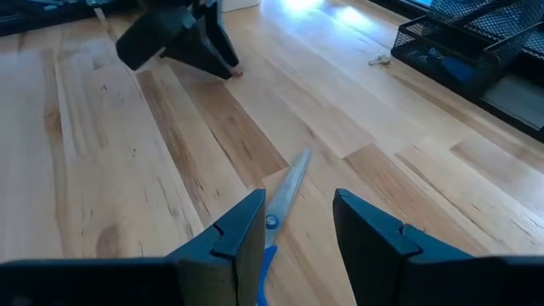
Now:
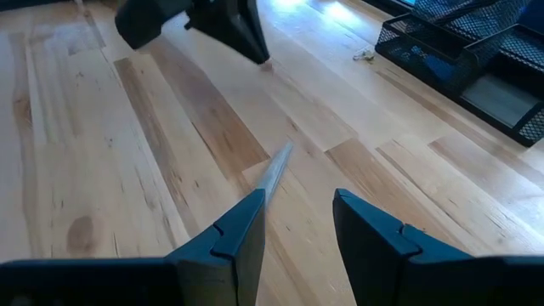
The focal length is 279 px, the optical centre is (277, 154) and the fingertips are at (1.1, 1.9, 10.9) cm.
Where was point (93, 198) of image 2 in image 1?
[120, 207]
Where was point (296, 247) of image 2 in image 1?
[316, 254]
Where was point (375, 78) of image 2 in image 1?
[391, 82]
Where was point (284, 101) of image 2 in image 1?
[301, 108]
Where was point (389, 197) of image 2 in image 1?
[410, 203]
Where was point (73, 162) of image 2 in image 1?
[100, 173]
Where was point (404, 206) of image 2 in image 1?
[425, 213]
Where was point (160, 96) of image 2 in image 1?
[179, 106]
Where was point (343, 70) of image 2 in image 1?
[359, 76]
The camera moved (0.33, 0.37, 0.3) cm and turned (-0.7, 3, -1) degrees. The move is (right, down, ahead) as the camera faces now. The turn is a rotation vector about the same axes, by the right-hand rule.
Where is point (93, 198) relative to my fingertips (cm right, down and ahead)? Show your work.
Match in image 1: (120, 207)
Lens distortion: small
Without the rotation = (120, 207) rotated by (0.7, -3, 1) degrees = (100, 202)
Parallax in x = 100 - 93 = 7 px, too small to triangulate
Estimated depth ~ 21.4 cm
Right of the camera ~ -14.3 cm
Down from the camera ~ 3.5 cm
Offset = (right, down, depth) - fingertips = (-14.3, 3.5, 21.4) - (1.1, 1.9, 10.9) = (-15.4, 1.6, 10.5) cm
Would closing now pinch that exact spot? no
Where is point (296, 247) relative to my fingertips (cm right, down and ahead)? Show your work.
Match in image 1: (316, 254)
Lens distortion: small
Without the rotation = (316, 254) rotated by (0.7, -3, 1) degrees = (299, 250)
Parallax in x = 299 - 296 = 3 px, too small to triangulate
Estimated depth ~ 19.3 cm
Right of the camera = (x - centre x) * depth / focal length = (296 - 277) * 19.3 / 279 = 1.3 cm
Down from the camera = (y - centre y) * depth / focal length = (247 - 154) * 19.3 / 279 = 6.4 cm
Offset = (right, down, depth) - fingertips = (1.3, 6.4, 19.3) - (1.1, 1.9, 10.9) = (0.2, 4.5, 8.4) cm
Would closing now pinch that exact spot? no
